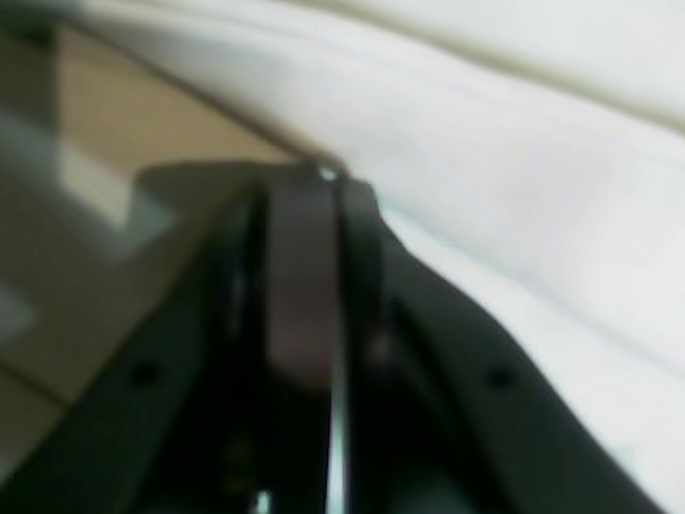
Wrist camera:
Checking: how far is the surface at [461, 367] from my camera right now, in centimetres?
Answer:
8.3 centimetres from the camera.
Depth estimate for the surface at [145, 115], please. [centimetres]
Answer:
Around 10.8 centimetres.
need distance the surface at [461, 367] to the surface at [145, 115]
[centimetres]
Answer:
About 5.2 centimetres.
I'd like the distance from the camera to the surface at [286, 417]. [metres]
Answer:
It's 0.087 metres away.
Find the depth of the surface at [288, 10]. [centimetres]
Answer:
That's 10.5 centimetres.
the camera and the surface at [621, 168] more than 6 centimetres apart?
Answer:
Yep.
